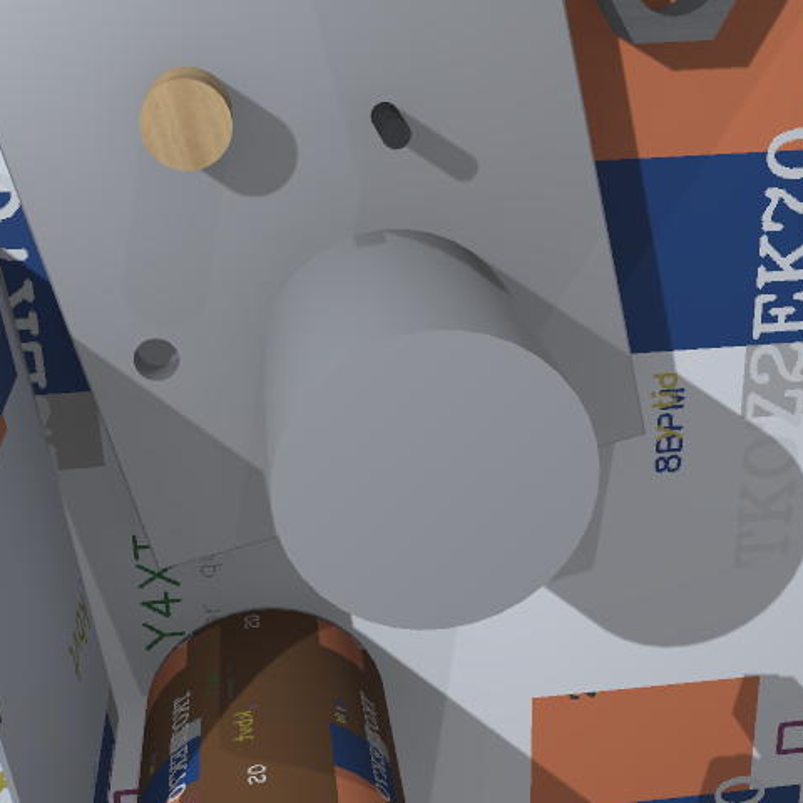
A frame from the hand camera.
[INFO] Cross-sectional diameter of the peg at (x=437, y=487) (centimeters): 5 centimeters
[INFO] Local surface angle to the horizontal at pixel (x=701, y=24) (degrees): 0°
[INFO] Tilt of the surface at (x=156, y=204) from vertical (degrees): 90°
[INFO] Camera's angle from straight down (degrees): 23°
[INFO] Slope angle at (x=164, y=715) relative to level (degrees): 90°
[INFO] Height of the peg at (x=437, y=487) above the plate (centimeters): 6 centimeters
